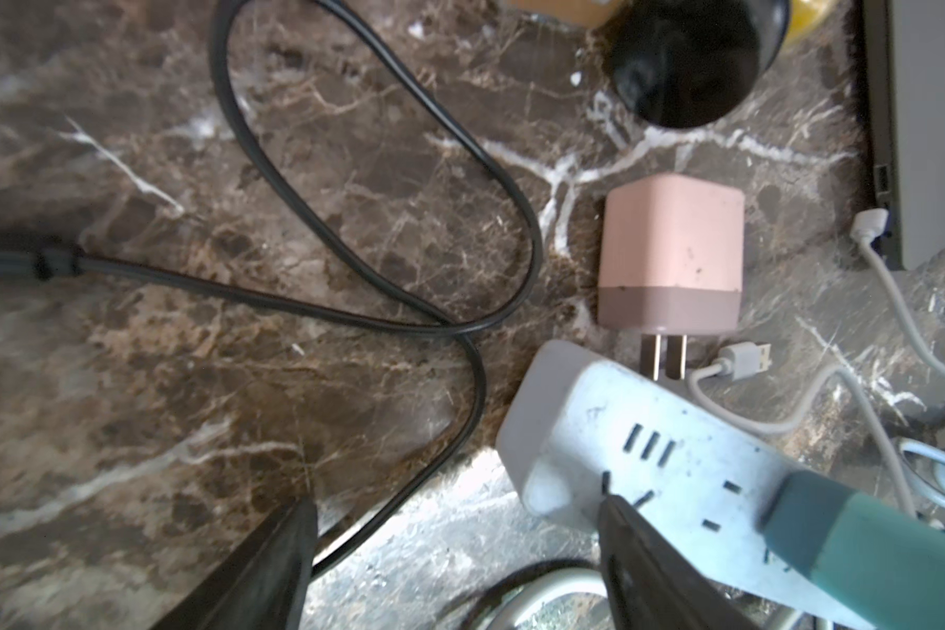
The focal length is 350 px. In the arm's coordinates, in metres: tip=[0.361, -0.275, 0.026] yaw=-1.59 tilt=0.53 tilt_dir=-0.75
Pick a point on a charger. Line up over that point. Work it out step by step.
Charger: pixel (852, 539)
Going straight down, the gripper lands at: (433, 483)
Gap right in the image ≈ 0.094 m
Gap up in the image ≈ -0.004 m
Image right, in the arm's axes = (cos(yaw), sin(yaw)) = (cos(-1.59), sin(-1.59)) = (-0.019, -1.000)
Image up, in the arm's axes = (-sin(yaw), cos(yaw)) = (1.000, -0.019)
Move = gap right × image right + gap up × image up = 0.094 × (-0.019, -1.000) + (-0.004) × (1.000, -0.019) = (-0.006, -0.094) m
Goal = tip + move = (0.361, -0.275) + (-0.006, -0.094) = (0.355, -0.369) m
Distance to move = √((-0.006)² + (-0.094)²) = 0.094 m
Lined up to begin with (within 0.02 m)? 0.094 ≥ 0.02, so no
